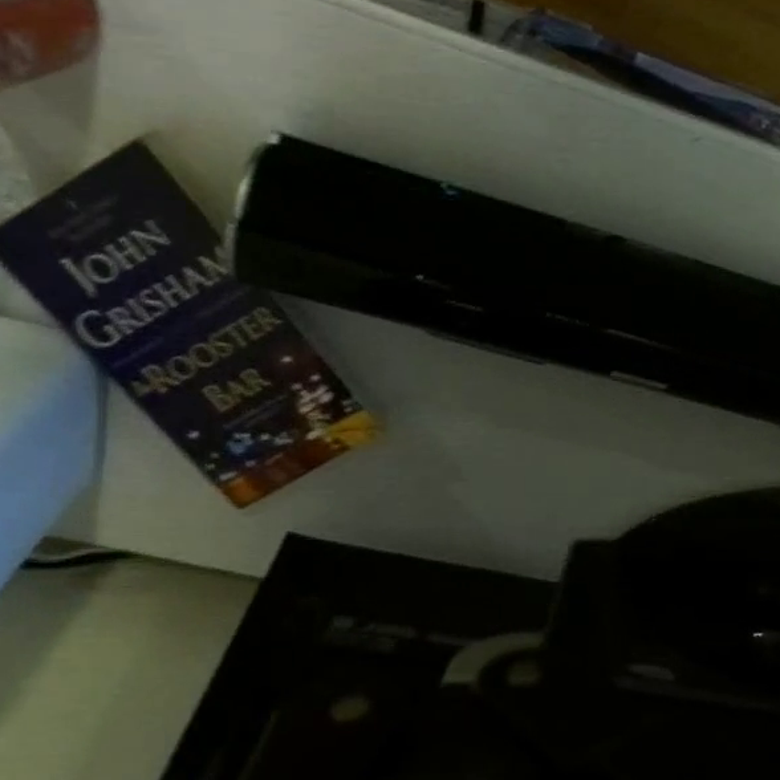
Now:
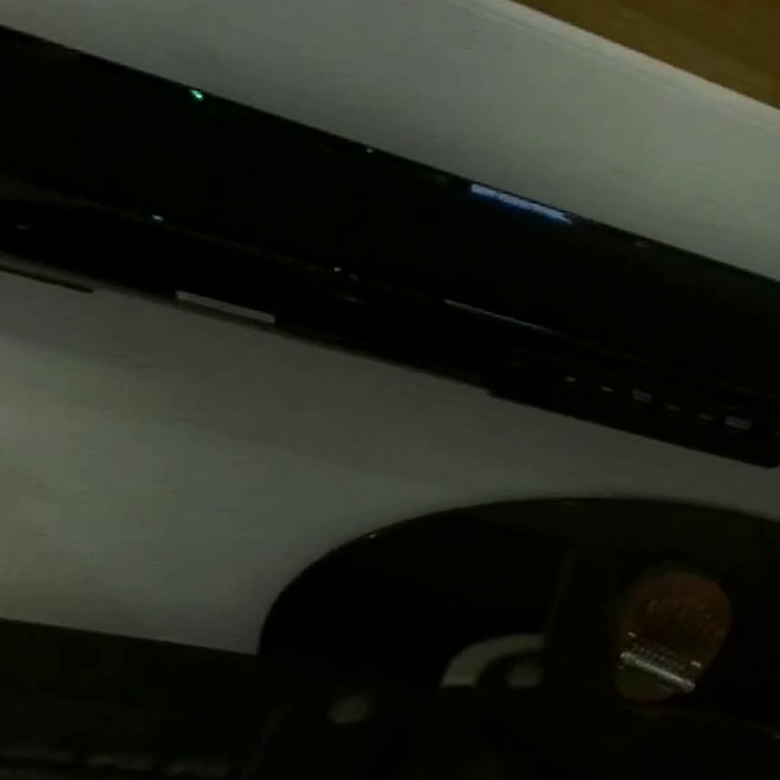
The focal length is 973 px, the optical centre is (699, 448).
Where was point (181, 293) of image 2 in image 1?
[613, 372]
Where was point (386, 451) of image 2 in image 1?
[688, 455]
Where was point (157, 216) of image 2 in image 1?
[607, 327]
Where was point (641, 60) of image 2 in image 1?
out of view
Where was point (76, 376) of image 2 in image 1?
[496, 405]
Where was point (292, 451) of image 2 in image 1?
[626, 454]
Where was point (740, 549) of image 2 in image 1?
out of view
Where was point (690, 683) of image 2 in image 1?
out of view
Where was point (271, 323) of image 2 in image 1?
[660, 386]
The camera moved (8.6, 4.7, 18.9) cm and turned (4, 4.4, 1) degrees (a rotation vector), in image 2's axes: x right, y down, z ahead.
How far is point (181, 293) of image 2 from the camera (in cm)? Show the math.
In image 1: (613, 372)
Lens distortion: small
Without the rotation = (613, 372) rotated by (-4, -4.4, -1) degrees = (537, 442)
Disparity in x = 537 − 181 = 356 px
Pixels from centre = 537 − 699 = -162 px
Depth = (focal length × move right − pixels from centre × move ahead) ÷ disparity = (973 × 8.6 − (-162) × 18.9) ÷ 356 = (8367.8 − (-3061.8)) ÷ 356 = 11429.6 ÷ 356 = 32.1 cm
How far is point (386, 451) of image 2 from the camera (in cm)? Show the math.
In image 1: (688, 455)
Lens distortion: small
Without the rotation = (688, 455) rotated by (-4, -4.4, -1) degrees = (614, 524)
Disparity in x = 614 − 386 = 228 px
Pixels from centre = 614 − 699 = -85 px
Depth = (focal length × move right − pixels from centre × move ahead) ÷ disparity = (973 × 8.6 − (-85) × 18.9) ÷ 228 = (8367.8 − (-1606.5)) ÷ 228 = 9974.3 ÷ 228 = 43.7 cm
